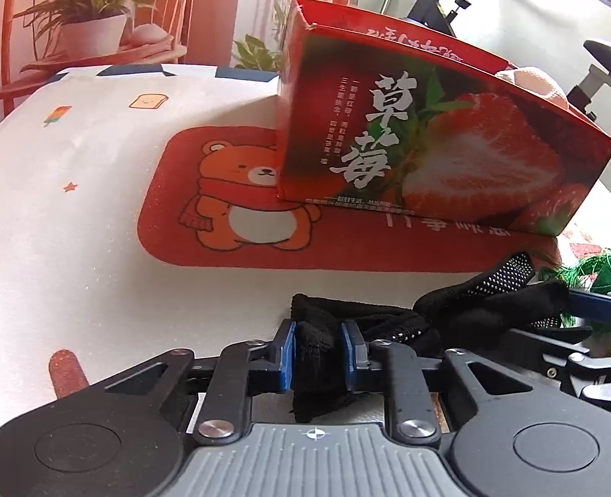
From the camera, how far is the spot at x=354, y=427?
~6.2 cm

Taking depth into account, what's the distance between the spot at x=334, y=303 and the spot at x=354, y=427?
~11.4 cm

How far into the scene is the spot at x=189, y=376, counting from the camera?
~8.9 cm

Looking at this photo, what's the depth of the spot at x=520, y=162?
~23.2 cm

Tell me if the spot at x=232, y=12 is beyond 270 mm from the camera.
yes

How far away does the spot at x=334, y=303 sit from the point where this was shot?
~17.5 cm

